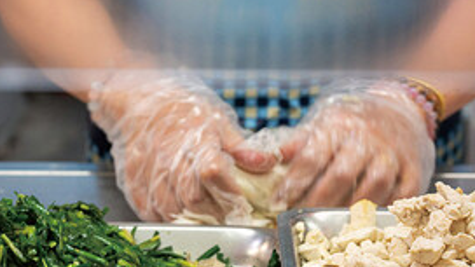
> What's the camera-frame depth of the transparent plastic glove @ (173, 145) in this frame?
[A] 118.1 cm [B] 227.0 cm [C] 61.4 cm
A
